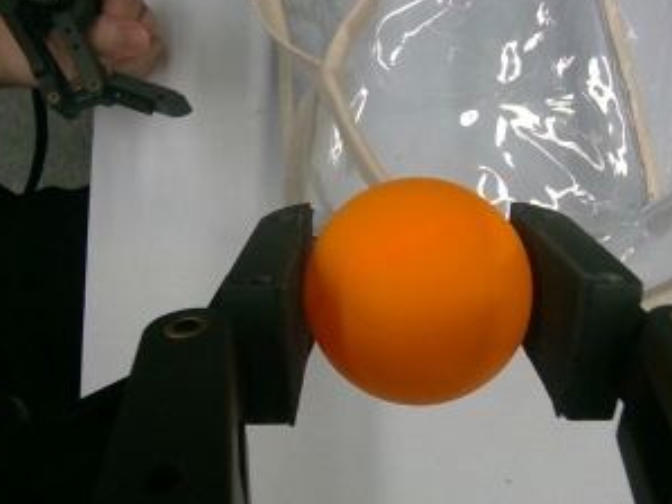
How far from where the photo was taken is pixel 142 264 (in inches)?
14.50

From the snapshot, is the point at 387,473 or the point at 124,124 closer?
the point at 387,473

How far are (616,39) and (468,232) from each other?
33.3 centimetres

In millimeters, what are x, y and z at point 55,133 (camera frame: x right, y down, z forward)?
(-645, -272, 1180)

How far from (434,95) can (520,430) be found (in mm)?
239

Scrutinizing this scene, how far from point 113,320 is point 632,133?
388 mm

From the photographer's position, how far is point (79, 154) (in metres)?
1.170

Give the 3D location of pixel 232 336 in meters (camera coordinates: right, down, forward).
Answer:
(-0.015, 0.013, 0.074)

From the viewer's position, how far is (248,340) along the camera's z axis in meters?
0.080

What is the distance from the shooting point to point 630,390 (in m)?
0.074

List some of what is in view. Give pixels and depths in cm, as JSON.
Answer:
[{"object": "small round orange ball", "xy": [414, 307], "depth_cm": 8.4}]

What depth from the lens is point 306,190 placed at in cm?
22.1

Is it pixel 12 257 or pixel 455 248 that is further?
pixel 12 257

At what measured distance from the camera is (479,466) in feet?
1.002

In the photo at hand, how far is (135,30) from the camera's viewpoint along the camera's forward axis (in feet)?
1.019

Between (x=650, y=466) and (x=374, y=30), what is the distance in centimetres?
36.2

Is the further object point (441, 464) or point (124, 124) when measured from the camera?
point (124, 124)

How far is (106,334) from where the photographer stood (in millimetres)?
364
